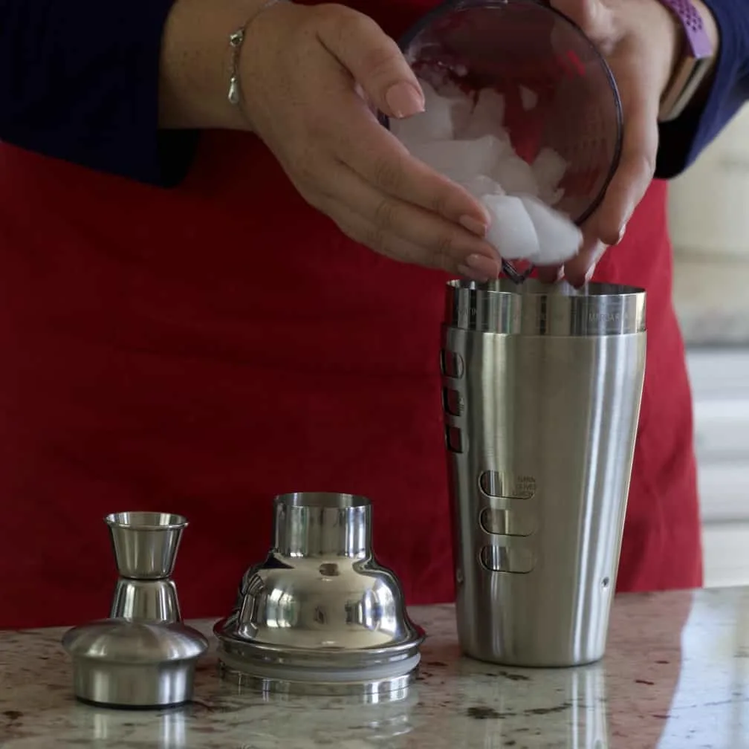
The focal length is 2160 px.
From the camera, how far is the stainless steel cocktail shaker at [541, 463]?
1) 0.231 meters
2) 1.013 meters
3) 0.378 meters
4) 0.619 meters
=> 2
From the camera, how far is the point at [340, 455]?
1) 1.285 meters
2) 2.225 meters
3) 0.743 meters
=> 1
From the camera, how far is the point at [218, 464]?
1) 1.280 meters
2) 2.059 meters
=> 1
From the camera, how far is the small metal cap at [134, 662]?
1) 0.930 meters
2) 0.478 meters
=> 1
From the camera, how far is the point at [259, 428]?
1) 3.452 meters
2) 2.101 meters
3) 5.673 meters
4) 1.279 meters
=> 4
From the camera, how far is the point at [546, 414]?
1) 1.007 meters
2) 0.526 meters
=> 1
